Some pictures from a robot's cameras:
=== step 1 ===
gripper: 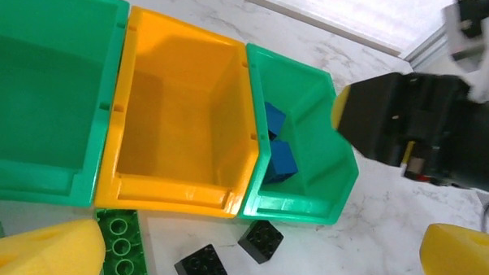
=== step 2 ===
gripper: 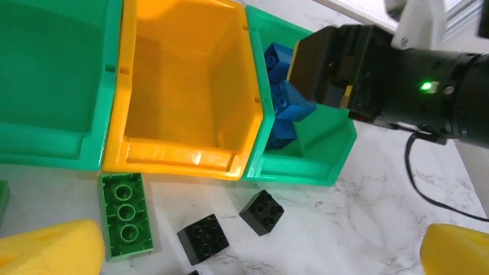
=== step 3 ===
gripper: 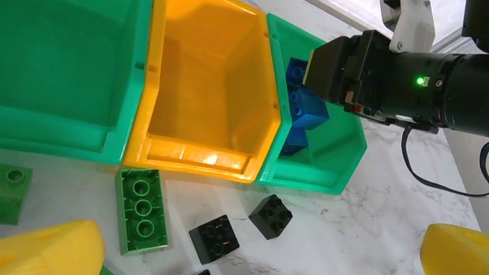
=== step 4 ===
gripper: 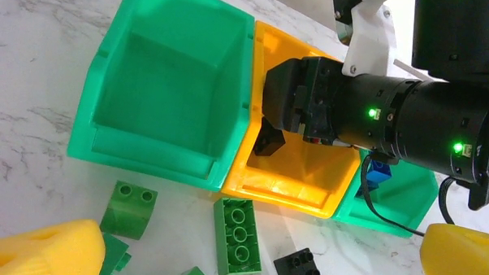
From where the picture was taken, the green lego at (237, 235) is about two hundred seventy-nine millimetres away.
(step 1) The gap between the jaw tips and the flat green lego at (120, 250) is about one hundred ninety-one millimetres.
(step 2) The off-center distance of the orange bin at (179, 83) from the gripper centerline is ninety-two millimetres to the left.
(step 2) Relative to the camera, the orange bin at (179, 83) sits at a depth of three hundred forty-six millimetres.
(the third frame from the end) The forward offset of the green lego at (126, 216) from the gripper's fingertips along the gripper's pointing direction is one hundred fifteen millimetres.
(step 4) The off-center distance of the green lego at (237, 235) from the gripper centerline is twenty-two millimetres to the left.
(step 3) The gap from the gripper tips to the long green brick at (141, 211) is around one hundred eighty-six millimetres.
